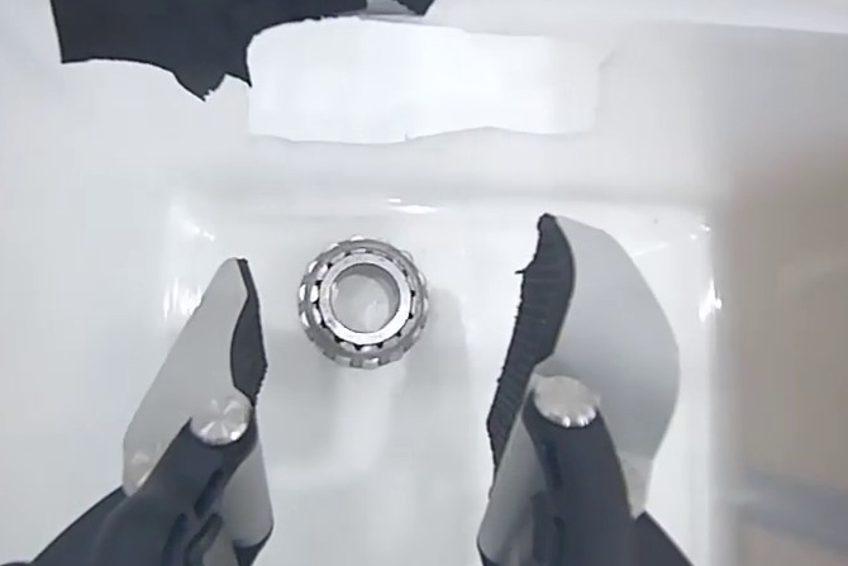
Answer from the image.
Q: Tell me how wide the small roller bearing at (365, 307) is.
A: I'd put it at 35 millimeters.
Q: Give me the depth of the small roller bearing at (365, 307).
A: Maybe 176 millimeters.
